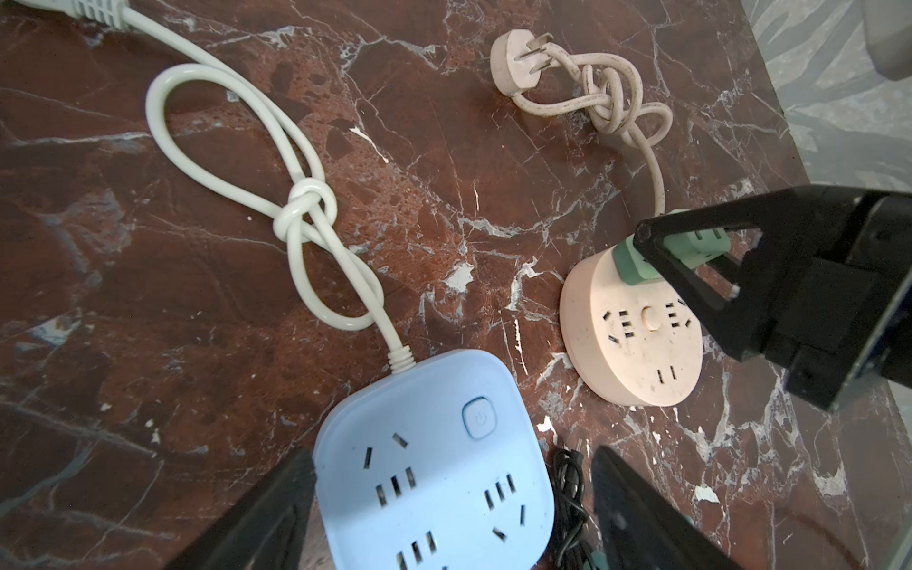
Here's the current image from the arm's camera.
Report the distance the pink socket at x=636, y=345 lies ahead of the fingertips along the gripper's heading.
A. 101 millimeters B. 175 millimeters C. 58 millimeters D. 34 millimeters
A. 101 millimeters

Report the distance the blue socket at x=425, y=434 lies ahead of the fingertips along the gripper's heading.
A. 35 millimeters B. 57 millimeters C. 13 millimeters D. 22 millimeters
A. 35 millimeters

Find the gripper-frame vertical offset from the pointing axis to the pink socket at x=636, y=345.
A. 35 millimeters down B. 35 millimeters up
A. 35 millimeters down

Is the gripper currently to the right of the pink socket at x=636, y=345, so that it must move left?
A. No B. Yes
A. No

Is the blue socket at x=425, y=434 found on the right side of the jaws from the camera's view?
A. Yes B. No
B. No

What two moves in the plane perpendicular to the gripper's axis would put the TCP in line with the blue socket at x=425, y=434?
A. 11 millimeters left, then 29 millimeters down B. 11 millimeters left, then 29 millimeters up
A. 11 millimeters left, then 29 millimeters down

